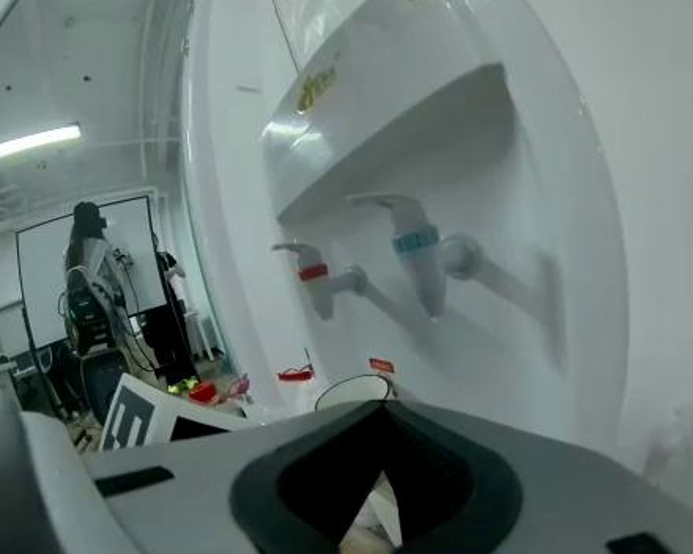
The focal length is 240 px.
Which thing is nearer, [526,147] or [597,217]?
[597,217]

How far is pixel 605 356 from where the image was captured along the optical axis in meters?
0.075

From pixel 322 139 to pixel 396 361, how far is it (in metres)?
0.198

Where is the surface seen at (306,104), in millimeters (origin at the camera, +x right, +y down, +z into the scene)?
(-37, -138, 170)

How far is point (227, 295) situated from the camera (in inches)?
25.25

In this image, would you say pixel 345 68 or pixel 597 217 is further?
pixel 345 68

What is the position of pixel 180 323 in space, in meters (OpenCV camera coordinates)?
(-1.339, 0.364, 1.760)

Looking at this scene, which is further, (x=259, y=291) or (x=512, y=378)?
(x=259, y=291)

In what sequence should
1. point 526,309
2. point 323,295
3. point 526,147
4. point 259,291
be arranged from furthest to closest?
point 259,291 > point 323,295 > point 526,309 > point 526,147

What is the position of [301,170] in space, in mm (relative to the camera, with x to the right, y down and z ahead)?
(-40, -89, 193)

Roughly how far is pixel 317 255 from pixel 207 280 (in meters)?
0.582

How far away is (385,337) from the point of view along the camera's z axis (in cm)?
21.5

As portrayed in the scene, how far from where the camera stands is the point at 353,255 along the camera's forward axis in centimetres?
22.0

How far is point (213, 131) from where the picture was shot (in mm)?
643

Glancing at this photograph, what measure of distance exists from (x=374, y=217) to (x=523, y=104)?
0.431 feet

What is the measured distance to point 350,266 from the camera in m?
0.225

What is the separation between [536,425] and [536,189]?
0.516 feet

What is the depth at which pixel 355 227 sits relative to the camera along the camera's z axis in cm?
20.9

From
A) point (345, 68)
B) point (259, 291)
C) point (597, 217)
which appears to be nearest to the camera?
point (597, 217)

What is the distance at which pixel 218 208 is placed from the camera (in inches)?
25.41

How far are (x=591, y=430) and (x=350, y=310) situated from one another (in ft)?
0.727

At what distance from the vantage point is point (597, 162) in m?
0.059

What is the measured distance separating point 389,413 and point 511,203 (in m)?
0.120
